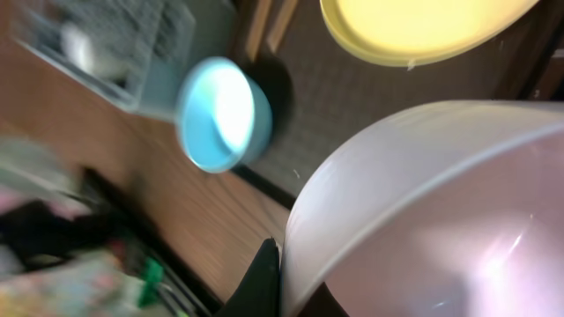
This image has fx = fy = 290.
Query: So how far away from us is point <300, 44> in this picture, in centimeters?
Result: From the viewpoint of this photo, point <300, 44> is 30 cm away.
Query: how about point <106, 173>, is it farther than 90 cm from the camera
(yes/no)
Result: No.
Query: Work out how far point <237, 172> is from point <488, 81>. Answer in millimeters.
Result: The direct distance between point <237, 172> and point <488, 81> works out to 257 mm.
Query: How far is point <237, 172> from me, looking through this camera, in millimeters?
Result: Point <237, 172> sits 345 mm from the camera.
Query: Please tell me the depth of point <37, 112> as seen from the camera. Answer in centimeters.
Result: Looking through the camera, point <37, 112> is about 75 cm away.
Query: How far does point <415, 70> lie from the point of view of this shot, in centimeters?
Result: Looking through the camera, point <415, 70> is about 24 cm away.
